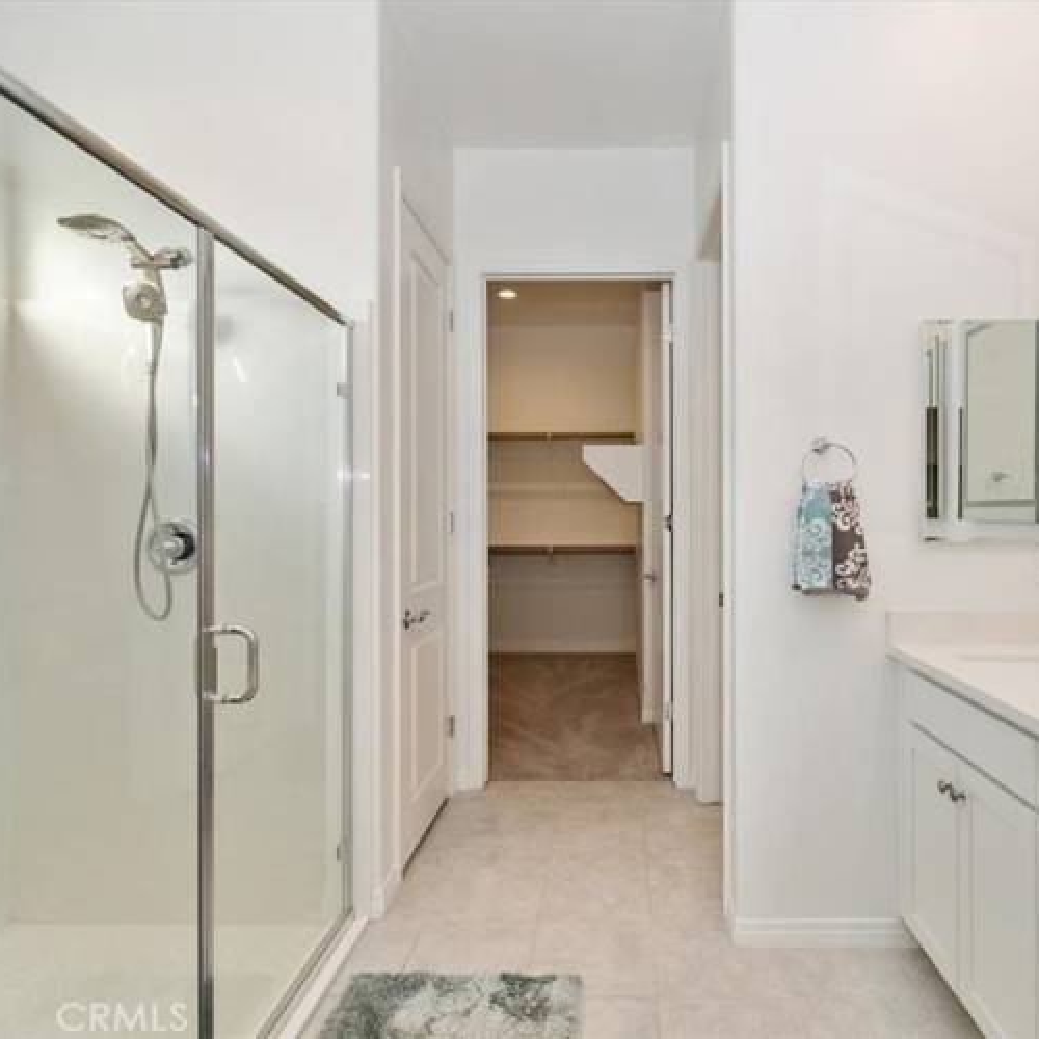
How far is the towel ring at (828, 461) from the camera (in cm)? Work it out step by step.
Endpoints: (801, 464), (857, 464)
True size ≈ 16.2 cm
Apparent size = 857 - 801 = 56 px
Focal length ≈ 720 px
Distance = focal length · true size / apparent size = 720 · 16.2 / 56 = 208.3 cm
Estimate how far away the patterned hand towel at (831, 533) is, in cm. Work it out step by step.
Endpoints: (831, 482), (831, 593)
True size ≈ 30.4 cm
Apparent size = 593 - 482 = 111 px
Distance = focal length · true size / apparent size = 720 · 30.4 / 111 = 197.2 cm
